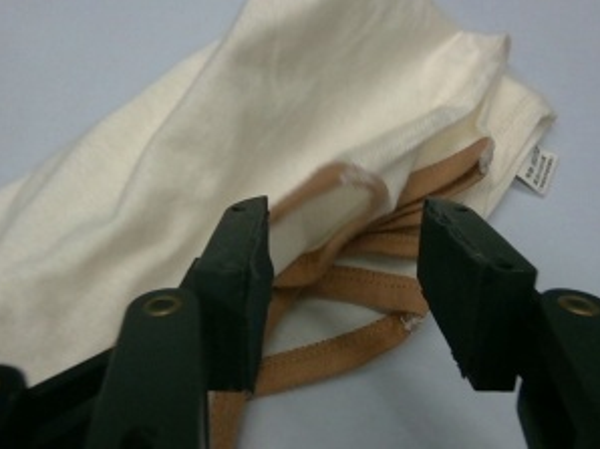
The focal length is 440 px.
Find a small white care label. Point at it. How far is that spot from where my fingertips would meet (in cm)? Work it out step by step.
Where the fingertips would meet: at (344, 232), depth ≈ 11.2 cm
Small white care label: at (536, 172), depth ≈ 17.0 cm
Ahead = object depth - fingertip depth = 17.0 - 11.2 = 5.8 cm
Right of the fingertips ≈ 8.0 cm
Down from the fingertips ≈ -2.0 cm
Straight-line distance = √(ahead² + right² + down²) = √(5.8² + 8.0² + (-2.0)²) = 10.1 cm
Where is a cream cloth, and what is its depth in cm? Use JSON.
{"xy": [343, 81], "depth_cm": 17.3}
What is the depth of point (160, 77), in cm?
18.4
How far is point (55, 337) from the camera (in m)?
0.13
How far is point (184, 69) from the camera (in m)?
0.18
